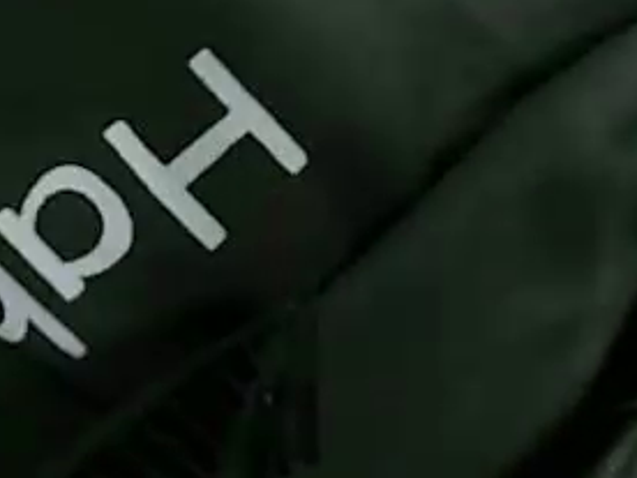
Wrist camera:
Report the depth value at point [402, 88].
Maybe 13.5cm.
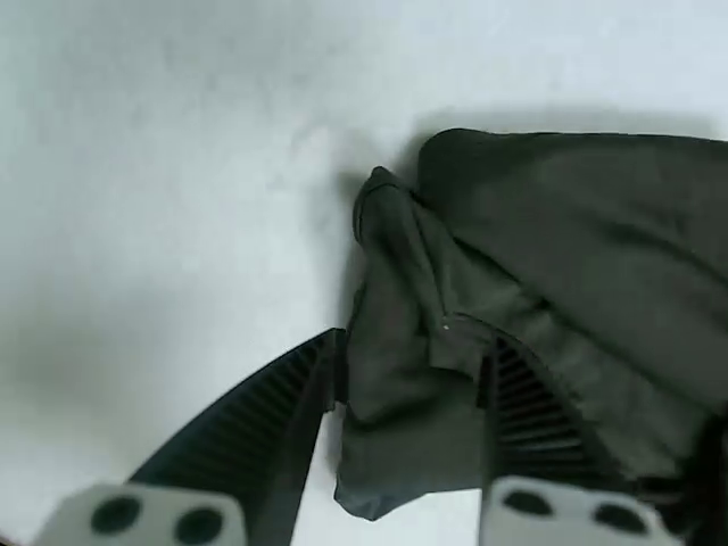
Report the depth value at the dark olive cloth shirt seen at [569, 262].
Maybe 22.0cm.
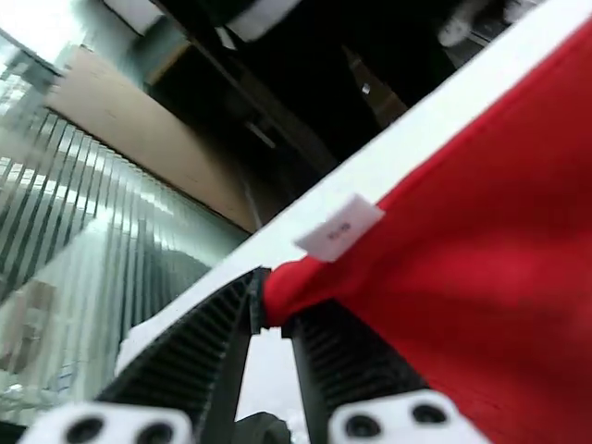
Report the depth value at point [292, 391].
Maybe 47.2cm.
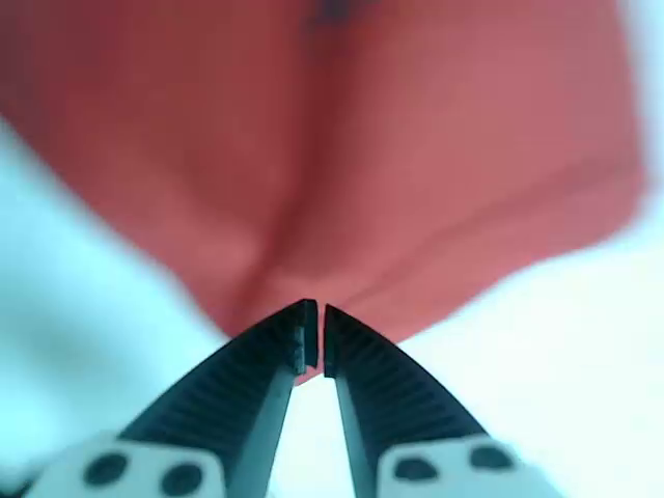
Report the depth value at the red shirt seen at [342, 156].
Maybe 15.6cm.
